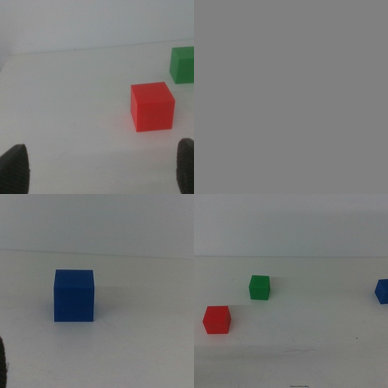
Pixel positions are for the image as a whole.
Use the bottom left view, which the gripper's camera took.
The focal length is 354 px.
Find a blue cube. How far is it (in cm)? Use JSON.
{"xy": [73, 296], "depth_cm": 43.5}
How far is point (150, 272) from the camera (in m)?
0.605
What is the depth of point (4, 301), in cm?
49.6
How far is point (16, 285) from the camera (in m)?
0.543
